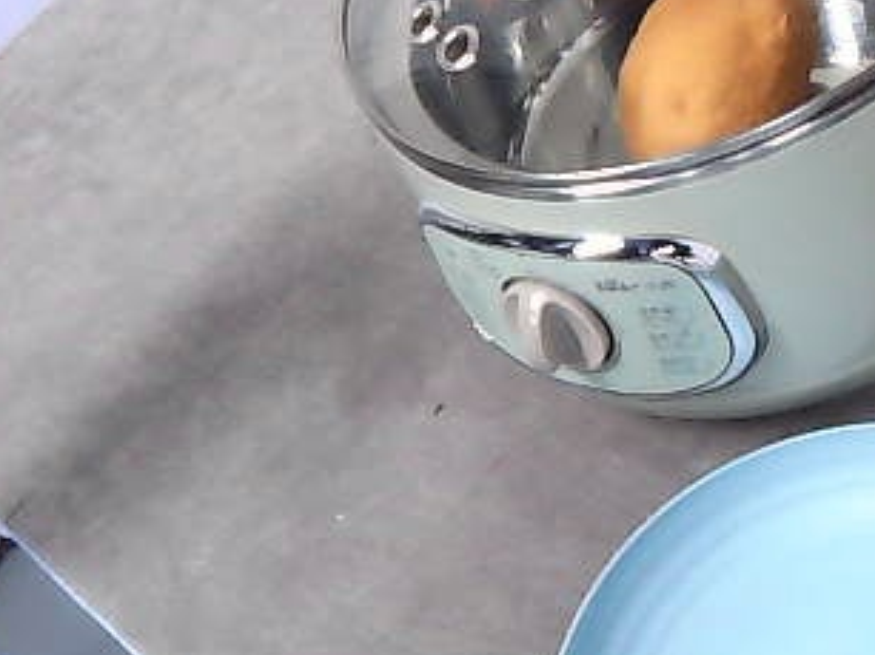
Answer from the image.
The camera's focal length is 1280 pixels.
Is this statement false or true: the knob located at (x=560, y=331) is not to the right of the orange-brown potato?
A) false
B) true
B)
If this photo were rotated 90 degrees clockwise, would the orange-brown potato end up nearer the bottom or top?
A) bottom
B) top
A)
Cropping away the lower part of the picture bit by bit, which of the knob or the orange-brown potato is the last to remain?
A) the orange-brown potato
B) the knob
A)
Discarding the one that sits lower in the picture, which of the knob or the orange-brown potato is kept?
A) the knob
B) the orange-brown potato
B)
